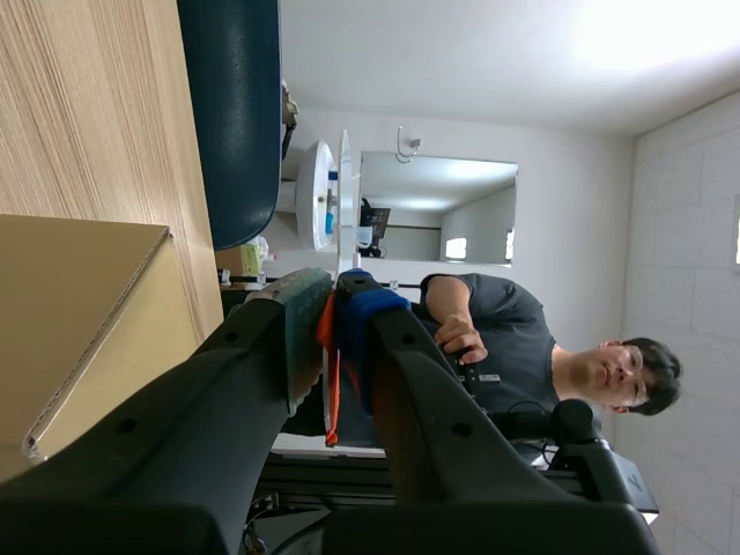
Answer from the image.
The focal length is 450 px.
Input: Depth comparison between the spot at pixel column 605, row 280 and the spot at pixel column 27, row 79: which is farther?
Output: The spot at pixel column 605, row 280
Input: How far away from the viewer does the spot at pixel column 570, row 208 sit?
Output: Roughly 2.52 m
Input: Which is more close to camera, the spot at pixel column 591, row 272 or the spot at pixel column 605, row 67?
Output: The spot at pixel column 605, row 67
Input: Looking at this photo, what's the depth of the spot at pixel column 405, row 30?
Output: Roughly 1.67 m
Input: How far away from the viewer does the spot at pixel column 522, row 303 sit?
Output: Roughly 1.08 m
